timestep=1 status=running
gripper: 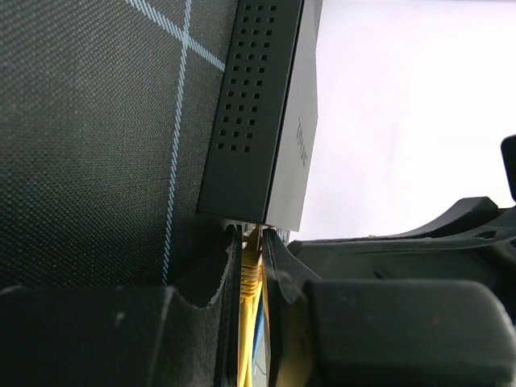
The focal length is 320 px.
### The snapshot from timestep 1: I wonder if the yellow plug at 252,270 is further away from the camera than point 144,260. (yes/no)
Yes.

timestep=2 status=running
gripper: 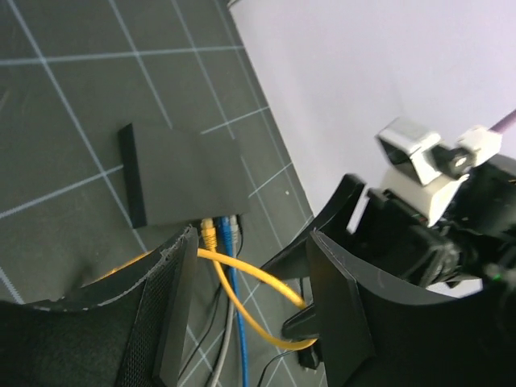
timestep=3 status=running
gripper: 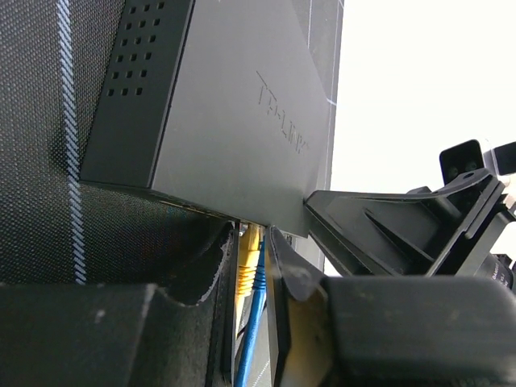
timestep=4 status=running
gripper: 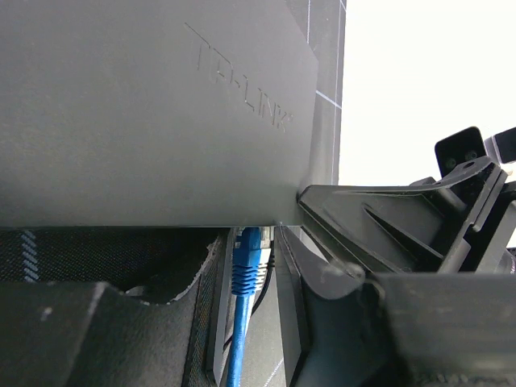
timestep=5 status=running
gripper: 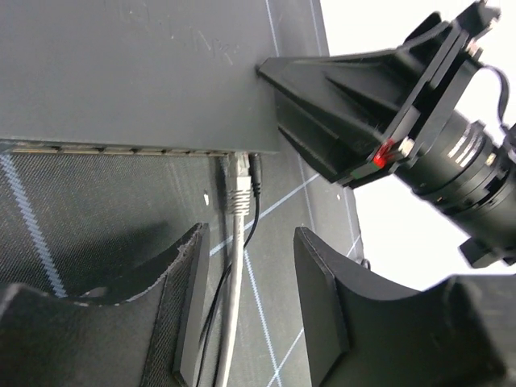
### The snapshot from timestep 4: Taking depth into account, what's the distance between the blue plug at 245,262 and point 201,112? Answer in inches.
3 inches.

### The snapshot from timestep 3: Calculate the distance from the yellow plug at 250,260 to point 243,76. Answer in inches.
3 inches.

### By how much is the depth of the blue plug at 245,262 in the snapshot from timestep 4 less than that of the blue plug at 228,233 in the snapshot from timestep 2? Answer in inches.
9 inches.

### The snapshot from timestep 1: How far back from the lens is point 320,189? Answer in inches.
19 inches.

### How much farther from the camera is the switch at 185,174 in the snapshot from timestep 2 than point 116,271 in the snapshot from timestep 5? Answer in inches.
8 inches.

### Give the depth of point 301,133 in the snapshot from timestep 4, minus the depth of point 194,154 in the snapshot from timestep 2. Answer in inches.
-7 inches.

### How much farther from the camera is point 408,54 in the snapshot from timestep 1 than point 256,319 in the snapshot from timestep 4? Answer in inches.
9 inches.

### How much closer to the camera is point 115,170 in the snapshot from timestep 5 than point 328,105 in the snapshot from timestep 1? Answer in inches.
13 inches.

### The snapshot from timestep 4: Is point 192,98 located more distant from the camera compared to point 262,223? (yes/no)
No.

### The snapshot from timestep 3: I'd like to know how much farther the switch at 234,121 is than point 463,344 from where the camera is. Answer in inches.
3 inches.

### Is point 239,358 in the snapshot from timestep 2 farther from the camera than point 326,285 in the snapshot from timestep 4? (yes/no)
Yes.

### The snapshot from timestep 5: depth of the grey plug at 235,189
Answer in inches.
7 inches.

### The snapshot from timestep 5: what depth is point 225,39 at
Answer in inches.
6 inches.

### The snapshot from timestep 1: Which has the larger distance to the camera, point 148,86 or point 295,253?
Point 295,253.

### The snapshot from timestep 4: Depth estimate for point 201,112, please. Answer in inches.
4 inches.

